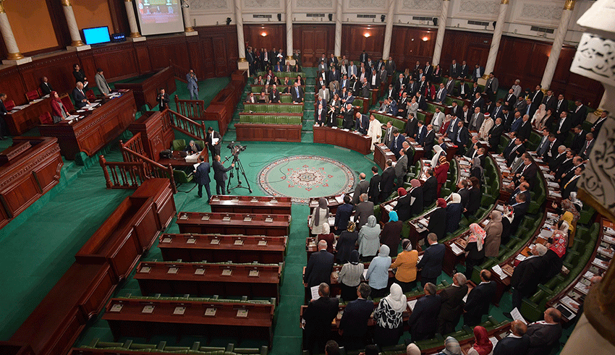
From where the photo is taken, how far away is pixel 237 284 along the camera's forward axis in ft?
20.6

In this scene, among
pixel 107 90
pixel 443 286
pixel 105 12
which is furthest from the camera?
pixel 105 12

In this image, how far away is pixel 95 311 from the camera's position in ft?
19.2

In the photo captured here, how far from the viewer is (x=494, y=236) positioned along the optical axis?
641 cm

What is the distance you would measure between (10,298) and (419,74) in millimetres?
16193

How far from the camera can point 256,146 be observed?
13.6 meters

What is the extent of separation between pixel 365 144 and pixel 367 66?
20.5 feet

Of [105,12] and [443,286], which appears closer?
[443,286]

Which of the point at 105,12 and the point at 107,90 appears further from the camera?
the point at 105,12

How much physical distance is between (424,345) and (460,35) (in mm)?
16740

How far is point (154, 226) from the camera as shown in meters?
7.93

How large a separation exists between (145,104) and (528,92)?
14.0m

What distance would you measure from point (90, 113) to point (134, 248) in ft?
16.9

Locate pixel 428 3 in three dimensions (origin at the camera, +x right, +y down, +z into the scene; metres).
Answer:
(6.06, -8.69, 17.92)

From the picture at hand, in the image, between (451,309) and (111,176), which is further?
(111,176)

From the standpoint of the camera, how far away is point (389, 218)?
24.9ft

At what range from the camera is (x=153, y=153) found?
34.7ft

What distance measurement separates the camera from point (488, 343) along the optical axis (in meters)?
4.25

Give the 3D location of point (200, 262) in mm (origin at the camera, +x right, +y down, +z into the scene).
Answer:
(-2077, 1636, 6926)

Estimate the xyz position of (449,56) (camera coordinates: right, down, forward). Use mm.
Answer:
(7204, -6122, 18156)

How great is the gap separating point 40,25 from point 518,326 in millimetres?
15297

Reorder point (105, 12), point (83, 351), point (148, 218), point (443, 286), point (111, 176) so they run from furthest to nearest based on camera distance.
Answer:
point (105, 12) → point (111, 176) → point (148, 218) → point (443, 286) → point (83, 351)

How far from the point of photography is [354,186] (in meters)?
11.0
